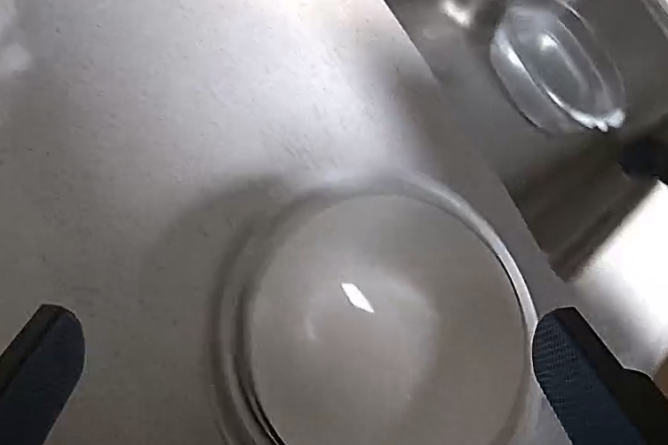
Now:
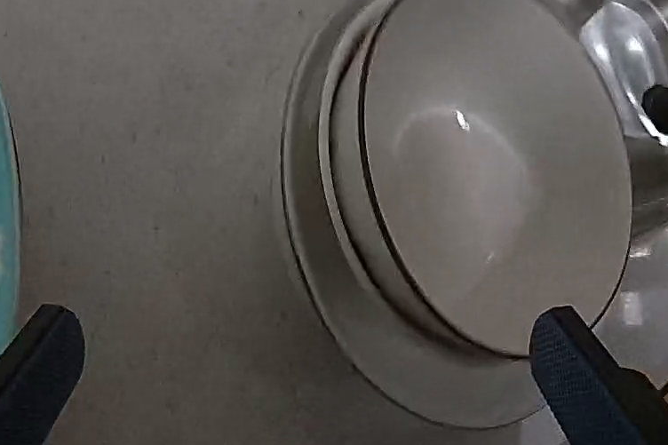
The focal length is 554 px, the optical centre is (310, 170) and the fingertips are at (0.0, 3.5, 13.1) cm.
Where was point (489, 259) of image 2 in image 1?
[408, 400]
